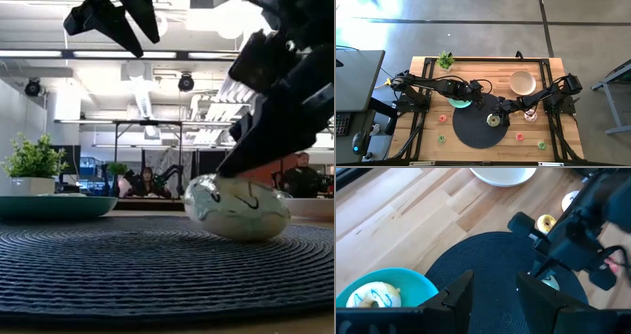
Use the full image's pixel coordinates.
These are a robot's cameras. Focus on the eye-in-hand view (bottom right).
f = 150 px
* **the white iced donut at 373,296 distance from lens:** 0.257m
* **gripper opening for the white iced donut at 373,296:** 0.037m
